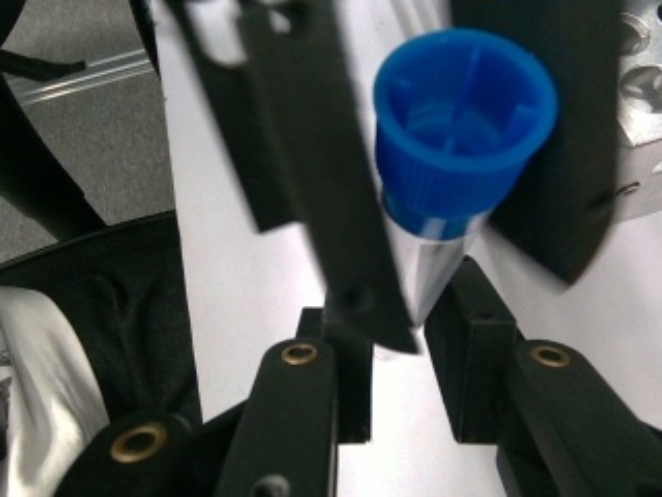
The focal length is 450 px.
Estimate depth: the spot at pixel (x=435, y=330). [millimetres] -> I'd say 92 mm.
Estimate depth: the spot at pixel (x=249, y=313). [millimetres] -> I'd say 209 mm.
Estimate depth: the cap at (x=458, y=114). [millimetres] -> I'd say 48 mm.
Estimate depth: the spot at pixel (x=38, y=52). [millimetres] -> I'd say 1282 mm.
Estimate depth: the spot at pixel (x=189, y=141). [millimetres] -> I'd say 249 mm.
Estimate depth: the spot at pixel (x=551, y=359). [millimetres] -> I'd say 67 mm.
